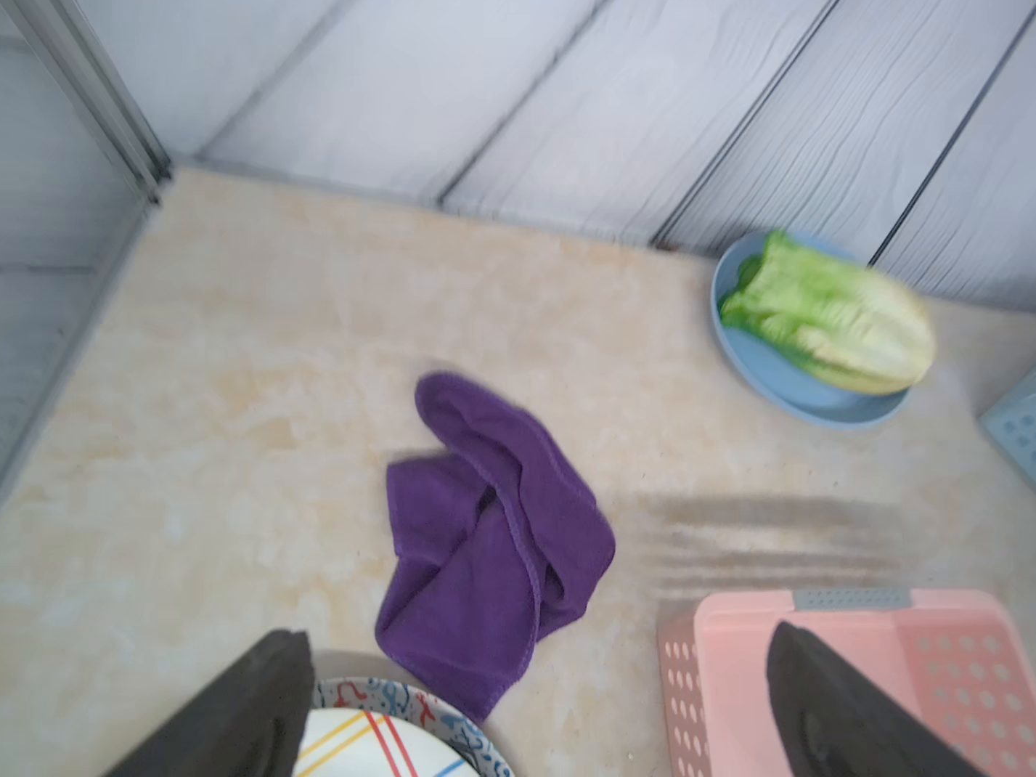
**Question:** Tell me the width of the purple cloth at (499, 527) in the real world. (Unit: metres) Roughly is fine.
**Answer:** 0.15

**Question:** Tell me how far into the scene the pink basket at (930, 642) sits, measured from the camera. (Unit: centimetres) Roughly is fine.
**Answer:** 33

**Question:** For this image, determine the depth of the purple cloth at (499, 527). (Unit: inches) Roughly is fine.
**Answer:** 13

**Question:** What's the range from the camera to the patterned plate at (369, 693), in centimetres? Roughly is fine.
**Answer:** 29

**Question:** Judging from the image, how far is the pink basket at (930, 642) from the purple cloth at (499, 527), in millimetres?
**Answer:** 301

